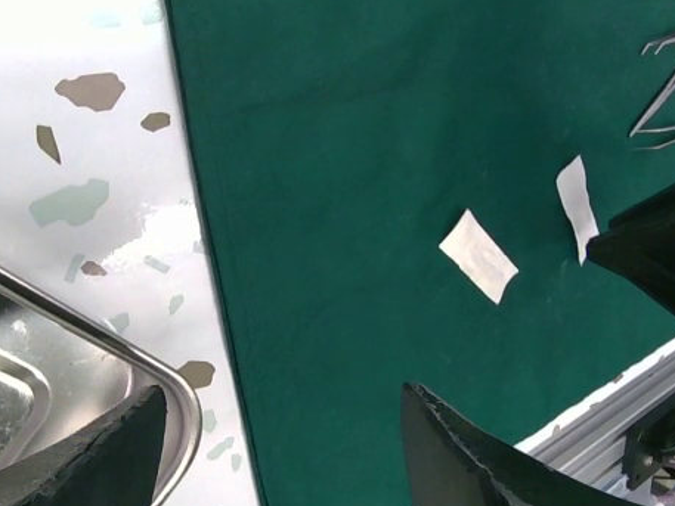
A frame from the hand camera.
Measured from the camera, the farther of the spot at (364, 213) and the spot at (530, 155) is the spot at (530, 155).
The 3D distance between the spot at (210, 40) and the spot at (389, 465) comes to 23 centimeters.
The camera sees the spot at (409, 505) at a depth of 33 centimeters.
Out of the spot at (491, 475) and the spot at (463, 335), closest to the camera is the spot at (491, 475).
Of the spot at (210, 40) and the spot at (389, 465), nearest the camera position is the spot at (210, 40).
